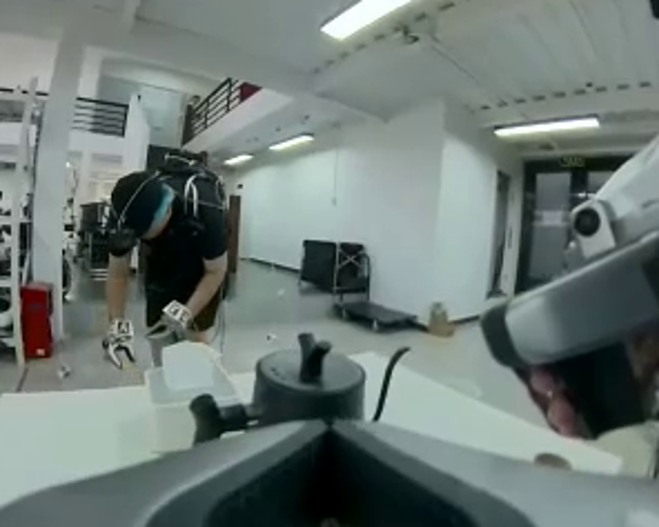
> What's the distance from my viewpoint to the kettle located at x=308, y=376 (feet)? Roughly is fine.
Its depth is about 1 ft.
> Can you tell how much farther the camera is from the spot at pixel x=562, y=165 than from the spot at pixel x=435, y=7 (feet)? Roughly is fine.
Something like 8 ft.
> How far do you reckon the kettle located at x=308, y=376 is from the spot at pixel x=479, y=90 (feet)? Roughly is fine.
Just about 13 ft.
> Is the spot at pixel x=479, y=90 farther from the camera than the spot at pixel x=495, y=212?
no
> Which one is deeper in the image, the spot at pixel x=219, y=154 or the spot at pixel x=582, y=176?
The spot at pixel x=219, y=154 is the farther one.
